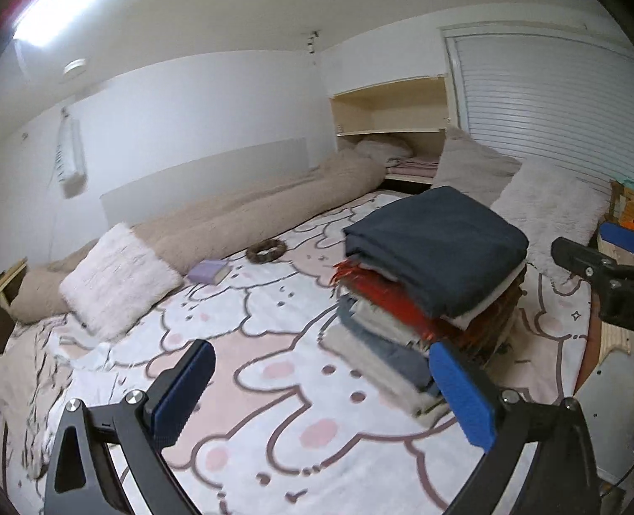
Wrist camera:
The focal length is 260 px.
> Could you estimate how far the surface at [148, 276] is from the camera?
Along the camera's viewing axis, the surface at [148, 276] is 0.726 metres out.
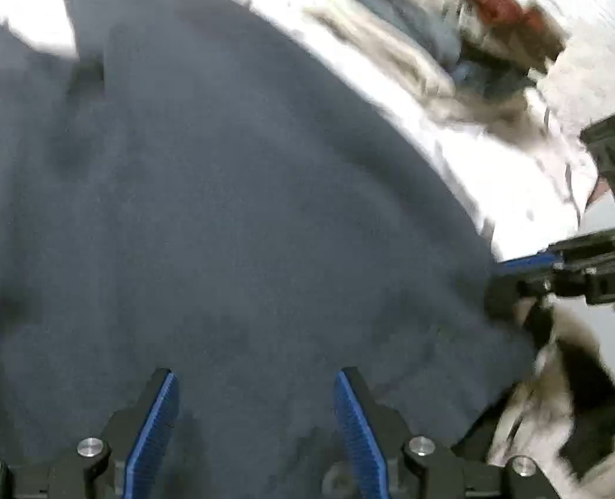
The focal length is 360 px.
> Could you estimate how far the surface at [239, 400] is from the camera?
Along the camera's viewing axis, the surface at [239, 400] is 0.155 metres out.
